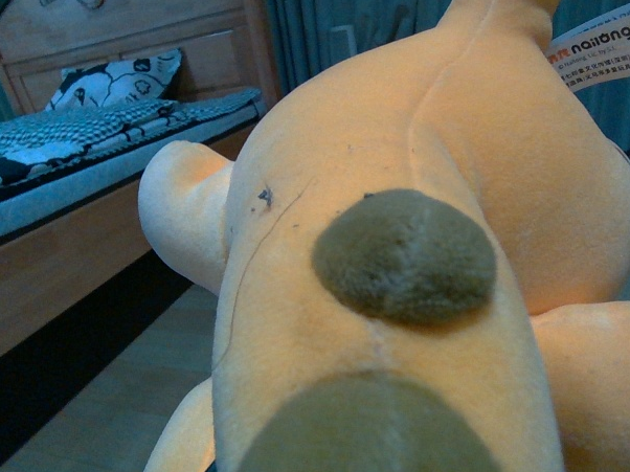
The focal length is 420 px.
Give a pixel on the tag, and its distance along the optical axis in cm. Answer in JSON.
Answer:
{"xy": [601, 47], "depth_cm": 13.3}

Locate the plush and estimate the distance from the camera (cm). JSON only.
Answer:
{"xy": [401, 137], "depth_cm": 7.9}

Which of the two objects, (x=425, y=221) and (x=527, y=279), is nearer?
(x=425, y=221)

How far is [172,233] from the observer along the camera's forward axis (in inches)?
4.73

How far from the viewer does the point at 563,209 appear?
94 mm

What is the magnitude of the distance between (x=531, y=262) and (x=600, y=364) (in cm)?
2.4

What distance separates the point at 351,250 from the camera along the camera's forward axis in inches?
2.41

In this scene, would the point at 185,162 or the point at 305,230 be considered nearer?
the point at 305,230

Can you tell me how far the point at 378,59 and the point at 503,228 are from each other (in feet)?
0.171

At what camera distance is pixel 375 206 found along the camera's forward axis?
2.51 inches

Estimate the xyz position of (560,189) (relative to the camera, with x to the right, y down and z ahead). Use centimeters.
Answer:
(5.6, -1.0, 9.3)

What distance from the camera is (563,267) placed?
3.72 inches

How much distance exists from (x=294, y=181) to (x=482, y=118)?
4.8 centimetres

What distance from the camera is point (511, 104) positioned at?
9.6 cm

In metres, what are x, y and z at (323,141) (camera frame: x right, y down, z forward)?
(0.002, -0.018, 0.080)

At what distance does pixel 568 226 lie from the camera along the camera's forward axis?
94 mm

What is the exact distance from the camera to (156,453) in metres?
0.108
